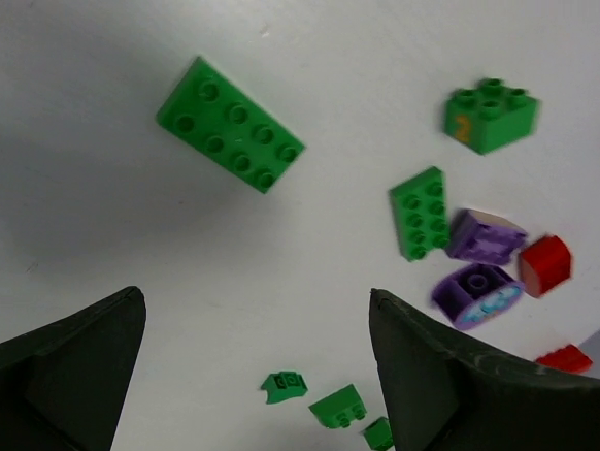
Prompt: For a robot that picked up the green lego seen at 205,113, which way would it carry it to reach the red lego seen at 546,262, left or right in the frame?
1: right
2: left
Response: 1

Prompt: The green lego seen at 205,113 is where the red lego seen at 546,262 needs to go. Does it have to move closer to the camera or farther from the camera?
1: closer
2: farther
Response: 1

Prompt: with the red lego seen at 546,262 as reference, is the green lego seen at 205,113 up or down in the image
1: up
2: down
Response: 1

